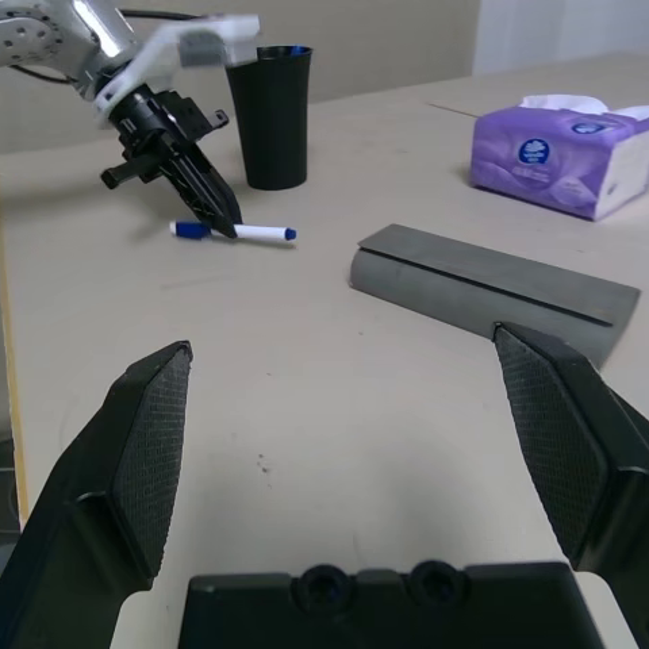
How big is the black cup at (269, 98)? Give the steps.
Physical span ≈ 13.1 cm
Opposite edges: (269, 46), (269, 189)
Span in pixels = 189 − 46 = 143 px
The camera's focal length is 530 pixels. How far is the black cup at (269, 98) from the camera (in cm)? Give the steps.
Depth = focal length × physical span ÷ span in pixels = 530 × 13.1 ÷ 143 = 48.6 cm
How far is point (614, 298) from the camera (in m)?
0.27
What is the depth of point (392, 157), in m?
0.57
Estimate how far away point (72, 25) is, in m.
0.36
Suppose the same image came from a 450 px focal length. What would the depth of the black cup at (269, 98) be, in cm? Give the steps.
Depth = focal length × physical span ÷ span in pixels = 450 × 13.1 ÷ 143 = 41.2 cm
